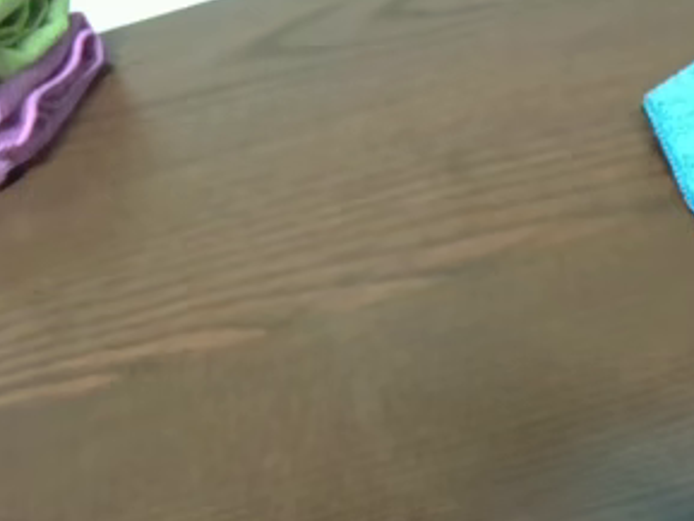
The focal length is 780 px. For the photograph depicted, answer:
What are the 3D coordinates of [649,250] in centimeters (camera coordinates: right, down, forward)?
(11.9, -0.4, 29.3)

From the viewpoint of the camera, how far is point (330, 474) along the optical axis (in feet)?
0.873

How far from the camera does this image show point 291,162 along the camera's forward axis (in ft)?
1.369

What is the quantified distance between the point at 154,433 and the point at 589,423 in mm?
163

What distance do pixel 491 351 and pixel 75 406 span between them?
168mm

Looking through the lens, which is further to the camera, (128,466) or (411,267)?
(411,267)

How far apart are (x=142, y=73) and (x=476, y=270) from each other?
1.038ft

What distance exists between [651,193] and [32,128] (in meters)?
0.344

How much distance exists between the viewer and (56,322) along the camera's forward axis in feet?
1.237

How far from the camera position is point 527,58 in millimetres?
425

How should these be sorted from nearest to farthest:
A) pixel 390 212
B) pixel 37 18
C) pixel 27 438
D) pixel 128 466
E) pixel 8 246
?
pixel 128 466 → pixel 27 438 → pixel 390 212 → pixel 8 246 → pixel 37 18

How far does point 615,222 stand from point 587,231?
13 millimetres

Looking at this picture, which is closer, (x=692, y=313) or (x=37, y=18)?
(x=692, y=313)

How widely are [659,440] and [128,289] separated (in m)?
0.248

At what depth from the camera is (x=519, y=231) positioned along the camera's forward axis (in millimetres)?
325

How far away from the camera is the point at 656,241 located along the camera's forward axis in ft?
0.971

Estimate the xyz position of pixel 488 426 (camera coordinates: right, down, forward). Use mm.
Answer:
(48, 56, 259)

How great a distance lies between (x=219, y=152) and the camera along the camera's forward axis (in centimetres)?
44.4

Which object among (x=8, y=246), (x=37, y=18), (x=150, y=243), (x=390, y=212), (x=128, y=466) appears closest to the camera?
(x=128, y=466)

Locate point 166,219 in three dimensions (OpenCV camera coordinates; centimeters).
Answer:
(-8.6, -1.9, 41.2)

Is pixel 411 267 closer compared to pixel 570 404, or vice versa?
pixel 570 404

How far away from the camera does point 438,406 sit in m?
0.272

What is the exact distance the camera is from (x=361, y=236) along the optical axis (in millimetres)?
356
